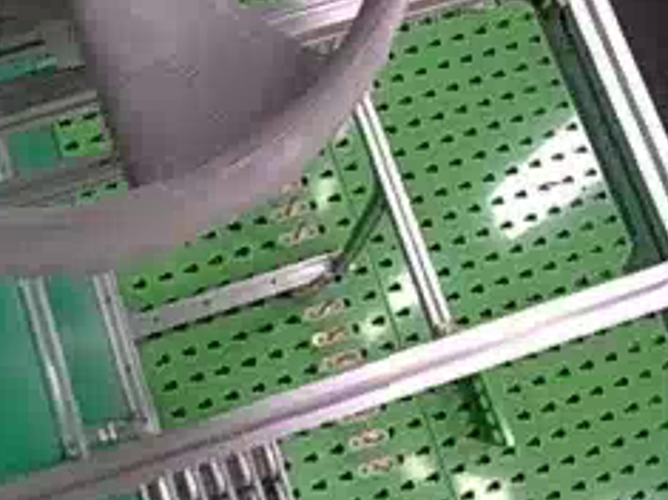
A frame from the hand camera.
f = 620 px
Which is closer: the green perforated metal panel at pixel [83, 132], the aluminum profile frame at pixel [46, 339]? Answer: Closer: the aluminum profile frame
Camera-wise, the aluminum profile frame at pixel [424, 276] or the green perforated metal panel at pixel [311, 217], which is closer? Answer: The aluminum profile frame is nearer the lens.
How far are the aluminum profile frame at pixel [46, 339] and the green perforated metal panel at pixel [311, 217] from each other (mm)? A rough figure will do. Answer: I get 638 mm.
